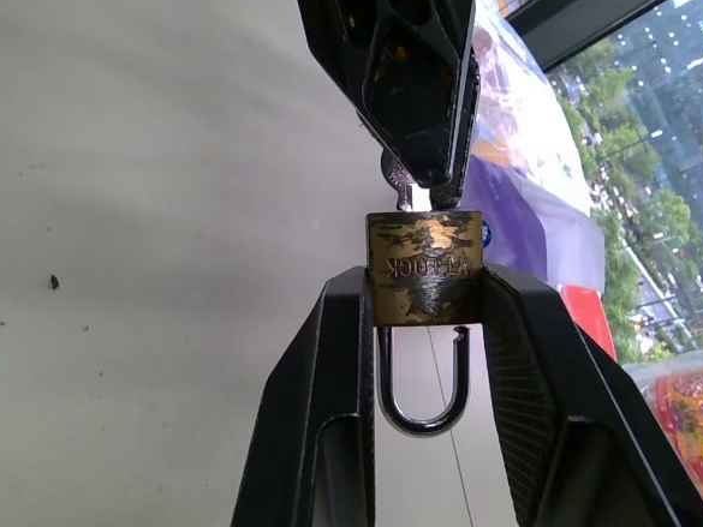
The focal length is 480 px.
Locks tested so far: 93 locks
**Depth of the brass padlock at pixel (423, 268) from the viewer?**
~0.096 metres

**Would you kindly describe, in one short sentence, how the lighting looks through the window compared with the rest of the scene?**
The view through the window is bright and somewhat washed out, while the black gripper parts look dark.

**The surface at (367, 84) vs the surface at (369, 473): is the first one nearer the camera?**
nope

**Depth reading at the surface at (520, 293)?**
~0.078 metres

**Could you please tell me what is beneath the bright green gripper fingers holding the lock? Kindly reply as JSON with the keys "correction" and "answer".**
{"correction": "The gripper fingers are black, not bright green.", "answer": "A pale, whitish surface with a few dark specks"}

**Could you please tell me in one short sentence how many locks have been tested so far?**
So far, 93 locks have been tested.

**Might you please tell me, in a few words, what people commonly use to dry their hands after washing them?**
A towel

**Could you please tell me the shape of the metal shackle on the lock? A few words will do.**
A curved U shape

